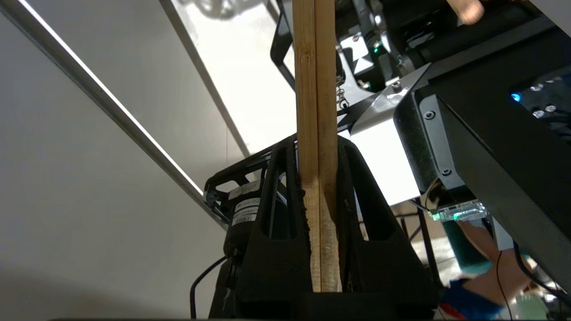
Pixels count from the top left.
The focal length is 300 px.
From the lens, the surface at (14, 256) is about 9.9 in away.
In camera coordinates, the surface at (157, 160) has a depth of 20.1 in.
Weighing the surface at (40, 252) against the surface at (193, 141) for camera distance, the nearer is the surface at (40, 252).
The z-distance from the camera to the surface at (30, 181) is 11.0 in.
The scene depth at the surface at (20, 190) is 10.6 in.
